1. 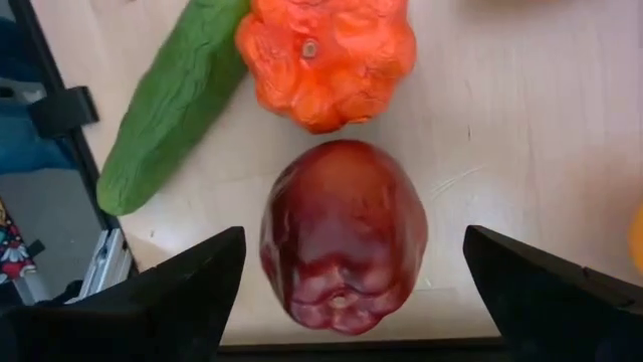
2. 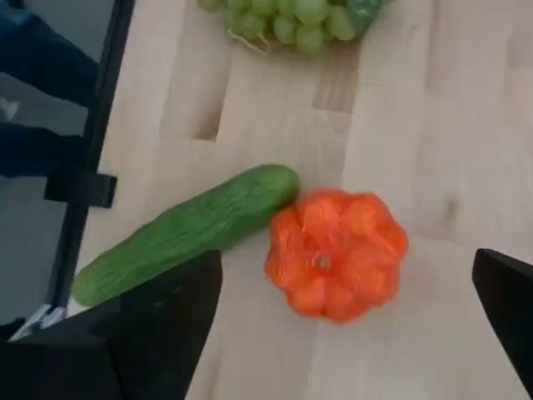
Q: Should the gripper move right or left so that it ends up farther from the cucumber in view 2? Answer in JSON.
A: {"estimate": "right"}
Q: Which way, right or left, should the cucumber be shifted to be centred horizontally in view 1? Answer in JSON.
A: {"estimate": "right"}
